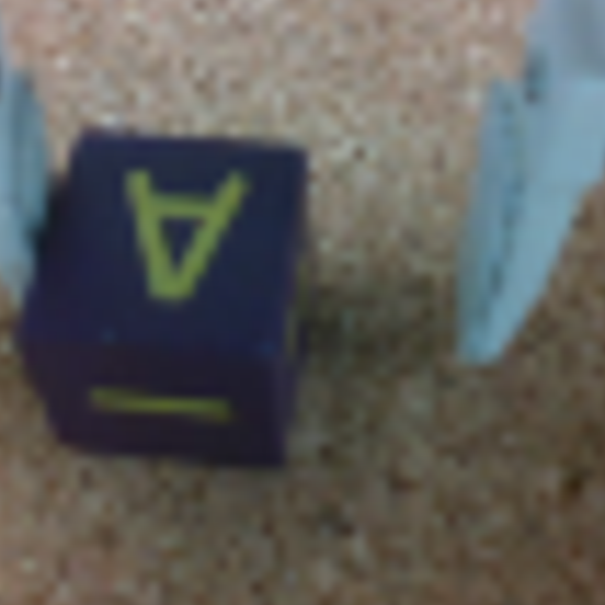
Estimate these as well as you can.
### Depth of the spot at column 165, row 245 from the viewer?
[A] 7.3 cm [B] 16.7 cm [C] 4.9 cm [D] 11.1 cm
B

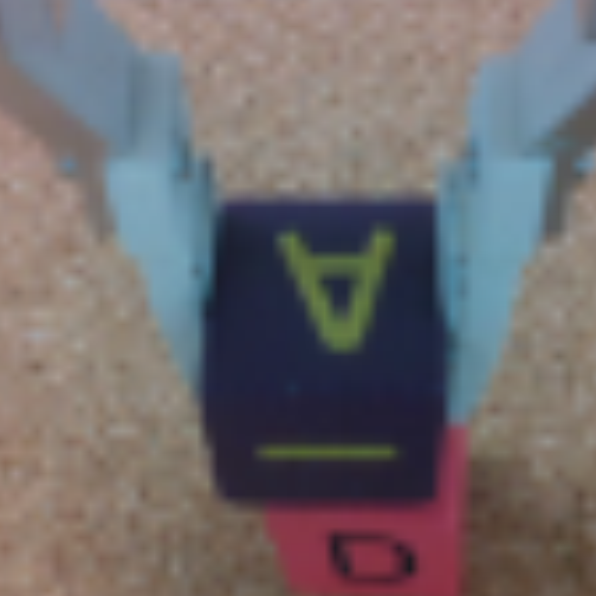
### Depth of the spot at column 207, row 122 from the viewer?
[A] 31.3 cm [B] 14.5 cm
A

